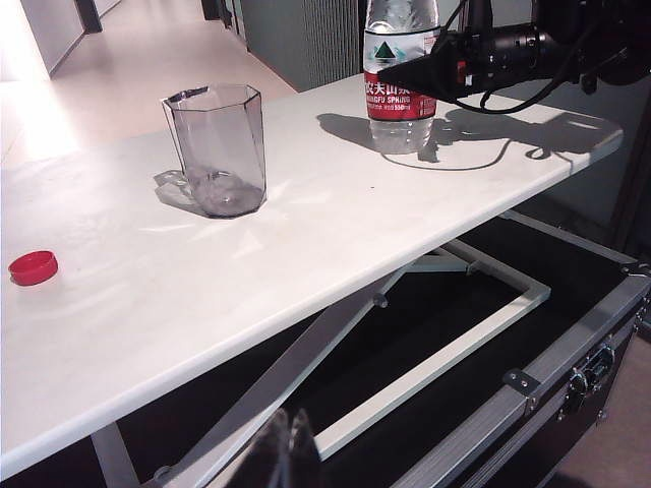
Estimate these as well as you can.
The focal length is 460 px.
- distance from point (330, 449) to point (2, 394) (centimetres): 30
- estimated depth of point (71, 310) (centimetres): 33
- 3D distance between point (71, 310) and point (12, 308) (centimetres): 5
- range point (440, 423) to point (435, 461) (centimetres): 5
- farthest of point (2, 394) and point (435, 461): point (435, 461)
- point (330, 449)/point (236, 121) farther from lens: point (330, 449)
